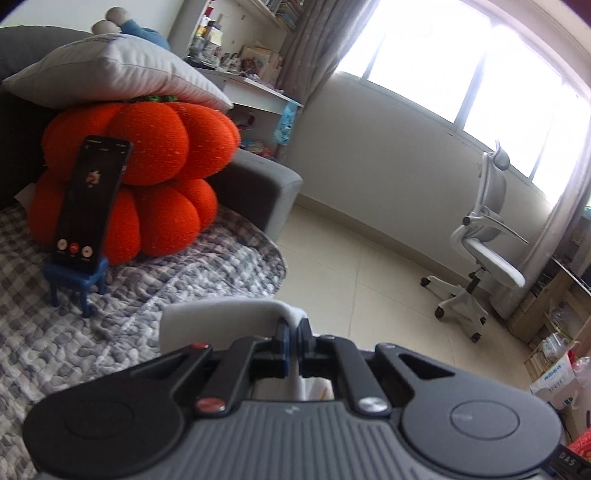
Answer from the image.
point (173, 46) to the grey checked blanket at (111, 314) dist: 114 centimetres
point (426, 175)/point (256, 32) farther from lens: Point (426, 175)
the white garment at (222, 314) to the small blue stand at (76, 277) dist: 21 centimetres
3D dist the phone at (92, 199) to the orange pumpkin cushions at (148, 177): 9 centimetres
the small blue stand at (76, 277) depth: 24 centimetres
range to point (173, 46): 82 centimetres
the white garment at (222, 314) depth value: 16 centimetres
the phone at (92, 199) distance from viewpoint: 25 centimetres
